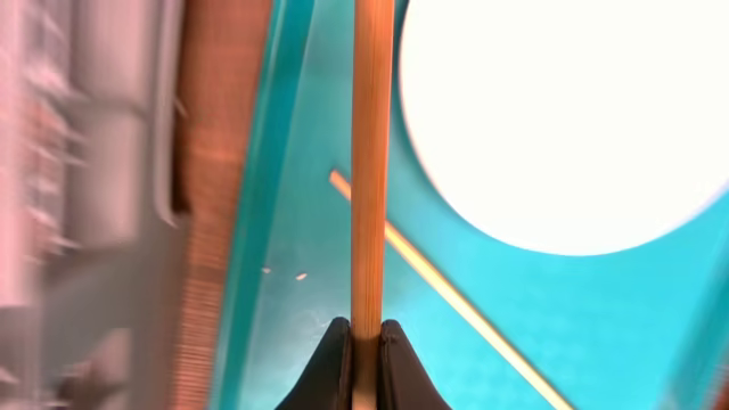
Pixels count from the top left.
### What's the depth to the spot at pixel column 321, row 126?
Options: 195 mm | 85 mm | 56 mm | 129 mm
195 mm

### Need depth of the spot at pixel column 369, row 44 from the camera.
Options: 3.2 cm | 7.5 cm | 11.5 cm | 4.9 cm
7.5 cm

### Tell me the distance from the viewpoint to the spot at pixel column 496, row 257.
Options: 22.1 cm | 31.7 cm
22.1 cm

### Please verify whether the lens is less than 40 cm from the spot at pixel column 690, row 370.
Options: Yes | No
Yes

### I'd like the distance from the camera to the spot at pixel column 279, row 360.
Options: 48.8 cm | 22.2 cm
22.2 cm

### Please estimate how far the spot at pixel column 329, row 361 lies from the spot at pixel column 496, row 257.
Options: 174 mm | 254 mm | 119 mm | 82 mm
174 mm

